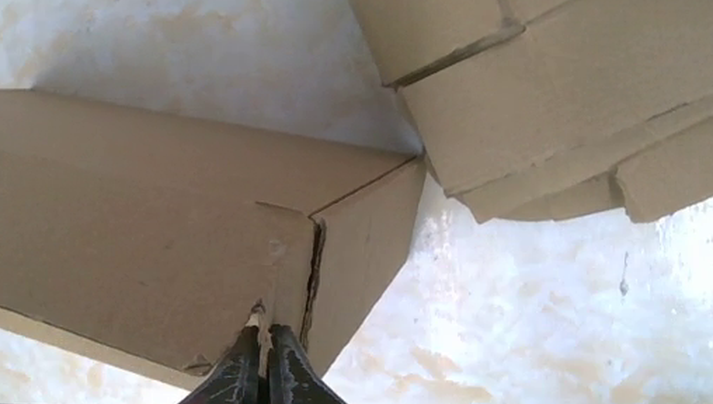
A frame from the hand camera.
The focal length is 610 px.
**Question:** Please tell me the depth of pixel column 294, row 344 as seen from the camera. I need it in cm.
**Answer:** 12.2

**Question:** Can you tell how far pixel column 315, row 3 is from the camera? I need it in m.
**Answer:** 0.327

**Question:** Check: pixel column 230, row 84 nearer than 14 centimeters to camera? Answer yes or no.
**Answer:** no

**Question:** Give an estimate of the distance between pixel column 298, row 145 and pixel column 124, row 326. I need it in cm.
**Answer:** 18.7

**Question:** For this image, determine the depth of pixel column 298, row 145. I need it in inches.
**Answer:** 11.9

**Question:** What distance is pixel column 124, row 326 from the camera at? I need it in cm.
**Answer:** 12.6

